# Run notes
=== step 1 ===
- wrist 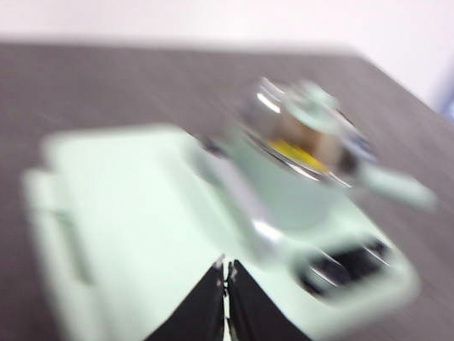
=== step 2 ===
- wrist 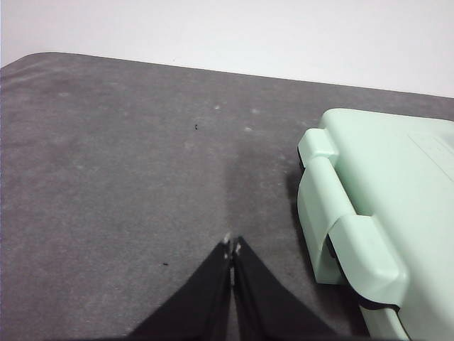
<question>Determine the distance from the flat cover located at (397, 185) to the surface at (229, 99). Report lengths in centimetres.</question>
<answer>37.1cm.</answer>
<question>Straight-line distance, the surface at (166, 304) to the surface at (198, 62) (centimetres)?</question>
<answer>64.8cm.</answer>
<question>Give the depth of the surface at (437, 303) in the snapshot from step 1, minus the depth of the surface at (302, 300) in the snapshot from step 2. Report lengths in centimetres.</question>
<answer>24.5cm.</answer>
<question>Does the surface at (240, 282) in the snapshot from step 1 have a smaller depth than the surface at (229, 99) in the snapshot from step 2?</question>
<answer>Yes.</answer>
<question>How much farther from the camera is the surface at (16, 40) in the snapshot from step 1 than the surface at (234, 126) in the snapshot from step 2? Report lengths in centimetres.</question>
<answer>18.6cm.</answer>
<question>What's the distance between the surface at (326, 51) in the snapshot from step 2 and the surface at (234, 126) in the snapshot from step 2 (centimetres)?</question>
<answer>32.2cm.</answer>
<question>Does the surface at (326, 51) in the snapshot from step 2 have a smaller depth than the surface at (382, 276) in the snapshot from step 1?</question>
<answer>No.</answer>
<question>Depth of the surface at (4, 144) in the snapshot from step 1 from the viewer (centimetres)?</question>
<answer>48.0cm.</answer>
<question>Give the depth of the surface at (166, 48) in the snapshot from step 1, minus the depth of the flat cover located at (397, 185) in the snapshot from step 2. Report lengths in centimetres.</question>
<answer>56.2cm.</answer>
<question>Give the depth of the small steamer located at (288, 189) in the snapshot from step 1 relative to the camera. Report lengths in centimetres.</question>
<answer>38.9cm.</answer>
